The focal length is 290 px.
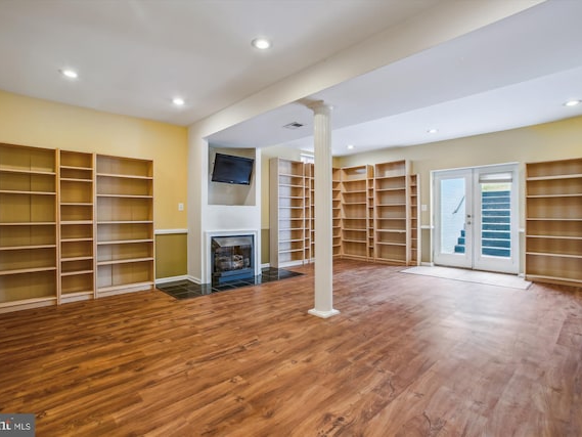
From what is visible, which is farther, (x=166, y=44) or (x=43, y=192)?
(x=43, y=192)

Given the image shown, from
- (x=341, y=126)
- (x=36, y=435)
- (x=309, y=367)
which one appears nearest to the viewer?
(x=36, y=435)

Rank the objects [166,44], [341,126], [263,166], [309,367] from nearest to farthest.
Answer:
[309,367]
[166,44]
[341,126]
[263,166]

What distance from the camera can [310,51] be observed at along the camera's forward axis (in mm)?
2873

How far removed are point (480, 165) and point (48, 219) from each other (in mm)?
7397

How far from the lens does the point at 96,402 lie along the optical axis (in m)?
1.86

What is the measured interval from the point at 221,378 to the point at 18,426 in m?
1.13

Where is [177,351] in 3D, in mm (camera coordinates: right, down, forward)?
(-988, 1156, 2556)

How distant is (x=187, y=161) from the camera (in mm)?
5327

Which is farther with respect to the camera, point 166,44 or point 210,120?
point 210,120

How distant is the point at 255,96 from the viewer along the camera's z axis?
12.7ft

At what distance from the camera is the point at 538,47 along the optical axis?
7.44 ft

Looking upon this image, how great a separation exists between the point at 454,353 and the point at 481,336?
1.87 ft

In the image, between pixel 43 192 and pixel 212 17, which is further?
pixel 43 192

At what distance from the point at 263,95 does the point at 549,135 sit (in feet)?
16.4

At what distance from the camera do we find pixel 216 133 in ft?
15.3

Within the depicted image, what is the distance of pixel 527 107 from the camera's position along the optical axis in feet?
14.4

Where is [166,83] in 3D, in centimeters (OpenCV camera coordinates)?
(-151, -163, 356)

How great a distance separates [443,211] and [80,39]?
6729 millimetres

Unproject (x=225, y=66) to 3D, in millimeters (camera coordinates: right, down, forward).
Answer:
(-703, -1633, 3151)

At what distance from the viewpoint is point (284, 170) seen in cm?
686

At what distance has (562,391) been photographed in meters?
1.96

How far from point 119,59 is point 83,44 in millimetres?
326
